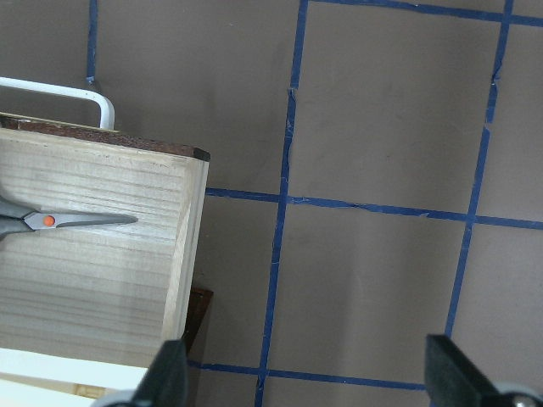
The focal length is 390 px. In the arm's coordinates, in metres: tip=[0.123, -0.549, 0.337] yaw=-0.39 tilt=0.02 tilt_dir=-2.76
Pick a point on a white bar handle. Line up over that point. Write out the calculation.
White bar handle: pixel (44, 88)
Where the gripper would land: (287, 221)
Offset right in the picture ≈ -0.212 m
Offset up in the picture ≈ 0.141 m
Picture right, in the arm's axes = (cos(yaw), sin(yaw)) = (cos(-0.39), sin(-0.39)) = (0.925, -0.380)
Picture up, in the arm's axes = (-sin(yaw), cos(yaw)) = (0.380, 0.925)
Move = offset right · picture right + offset up · picture up = -0.212 · (0.925, -0.380) + 0.141 · (0.380, 0.925) = (-0.143, 0.211) m
Goal = tip + move = (0.123, -0.549) + (-0.143, 0.211) = (-0.020, -0.338) m
Length of the move = √((-0.143)² + 0.211²) = 0.255 m
Lined up before moving (within 0.02 m)? 0.255 ≥ 0.02, so no
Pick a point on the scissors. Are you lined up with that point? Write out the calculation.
Scissors: pixel (18, 220)
Where the gripper would land: (287, 221)
Offset right in the picture ≈ -0.257 m
Offset up in the picture ≈ 0.024 m
Picture right, in the arm's axes = (cos(yaw), sin(yaw)) = (cos(-0.39), sin(-0.39)) = (0.925, -0.380)
Picture up, in the arm's axes = (-sin(yaw), cos(yaw)) = (0.380, 0.925)
Move = offset right · picture right + offset up · picture up = -0.257 · (0.925, -0.380) + 0.024 · (0.380, 0.925) = (-0.229, 0.120) m
Goal = tip + move = (0.123, -0.549) + (-0.229, 0.120) = (-0.106, -0.429) m
Length of the move = √((-0.229)² + 0.120²) = 0.259 m
Lined up (within 0.02 m)? 0.259 ≥ 0.02, so no
